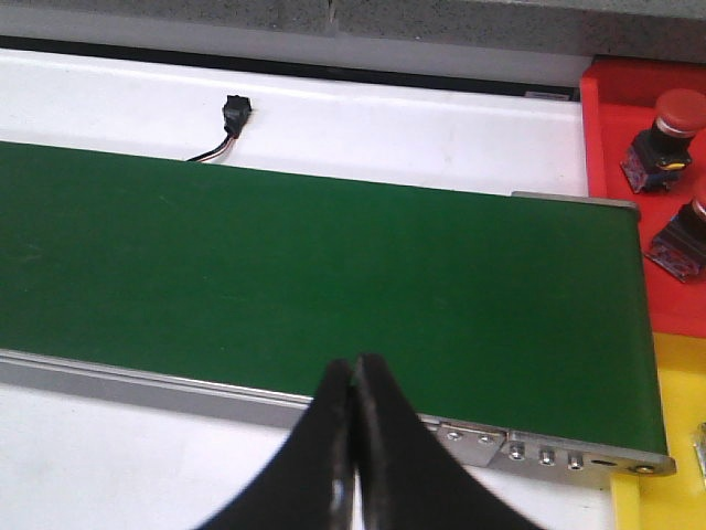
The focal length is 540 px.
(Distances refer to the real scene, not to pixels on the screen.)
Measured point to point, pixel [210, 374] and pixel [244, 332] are 29 mm apart.
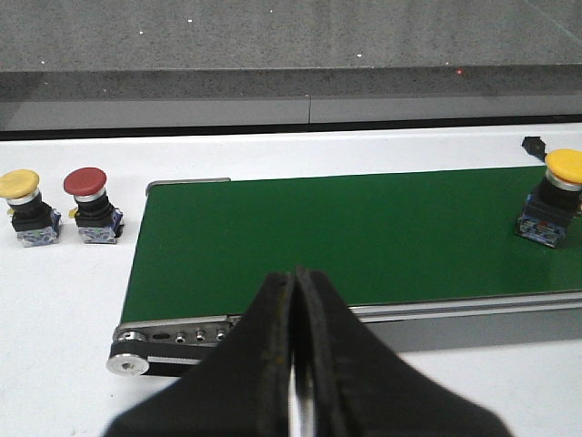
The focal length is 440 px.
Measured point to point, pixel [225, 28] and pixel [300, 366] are 605 mm apart.
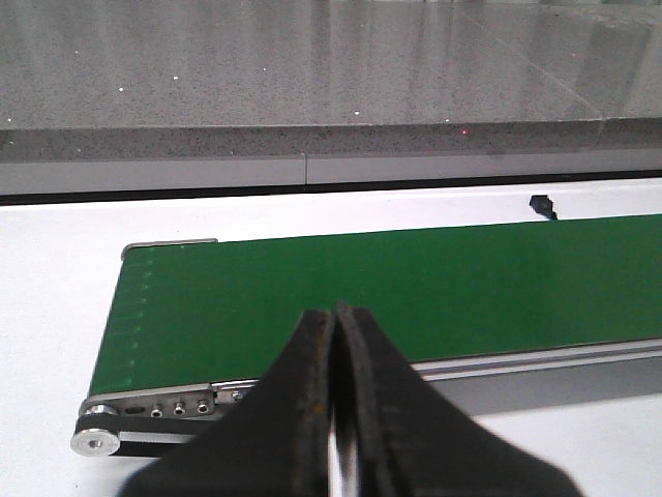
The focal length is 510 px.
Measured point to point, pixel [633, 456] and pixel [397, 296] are 205 mm apart.
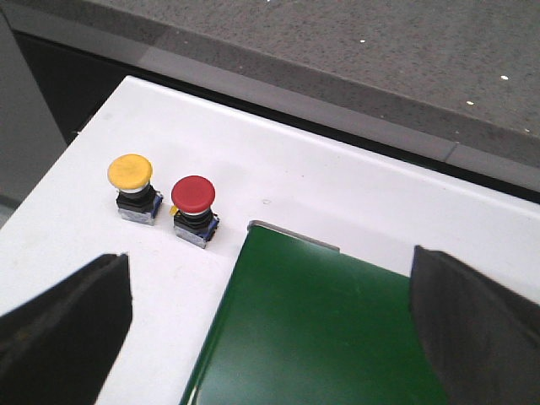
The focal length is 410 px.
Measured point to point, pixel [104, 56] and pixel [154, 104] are 104 mm apart.
